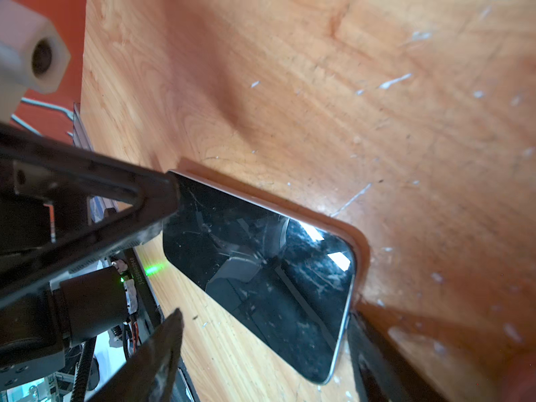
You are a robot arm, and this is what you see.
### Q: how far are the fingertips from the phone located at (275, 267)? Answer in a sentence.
The gap from the gripper tips to the phone is around 27 mm.

